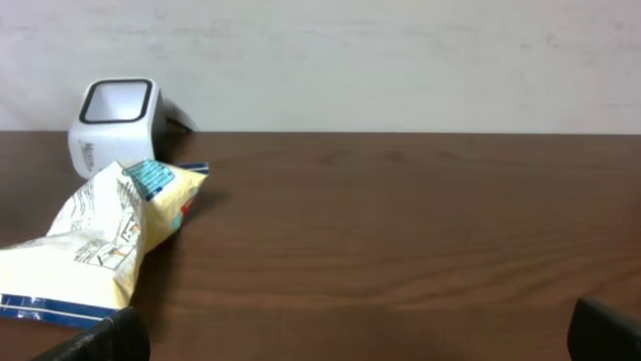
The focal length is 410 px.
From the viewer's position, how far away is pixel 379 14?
538 mm

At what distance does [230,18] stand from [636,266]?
52.9 centimetres

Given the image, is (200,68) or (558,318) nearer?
(558,318)

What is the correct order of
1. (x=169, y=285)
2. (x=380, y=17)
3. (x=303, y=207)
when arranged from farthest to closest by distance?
(x=380, y=17) → (x=303, y=207) → (x=169, y=285)

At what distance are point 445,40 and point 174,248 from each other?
1.405 ft

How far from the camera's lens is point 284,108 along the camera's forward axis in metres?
0.604

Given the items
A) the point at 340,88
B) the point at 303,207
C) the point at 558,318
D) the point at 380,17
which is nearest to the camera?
the point at 558,318

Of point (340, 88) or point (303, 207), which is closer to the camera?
point (303, 207)

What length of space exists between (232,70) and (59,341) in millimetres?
389

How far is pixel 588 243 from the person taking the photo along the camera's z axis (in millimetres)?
376

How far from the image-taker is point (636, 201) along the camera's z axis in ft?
1.447

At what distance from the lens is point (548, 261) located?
35.6cm

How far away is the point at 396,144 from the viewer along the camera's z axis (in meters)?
0.577

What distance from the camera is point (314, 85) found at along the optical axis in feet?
1.922

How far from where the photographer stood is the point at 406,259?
1.190ft

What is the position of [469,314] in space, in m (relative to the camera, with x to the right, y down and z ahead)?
(0.115, 0.103, 0.305)

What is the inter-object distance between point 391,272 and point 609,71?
48.2 centimetres

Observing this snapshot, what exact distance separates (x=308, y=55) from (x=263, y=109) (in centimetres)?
10.2

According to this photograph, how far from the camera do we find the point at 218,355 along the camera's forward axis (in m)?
0.283

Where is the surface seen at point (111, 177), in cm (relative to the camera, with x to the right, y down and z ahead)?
(-17.3, -0.2, 35.6)

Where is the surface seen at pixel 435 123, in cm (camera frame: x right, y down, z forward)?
(17.3, -8.5, 61.0)

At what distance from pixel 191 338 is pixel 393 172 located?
303 millimetres

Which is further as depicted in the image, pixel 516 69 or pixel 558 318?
pixel 516 69
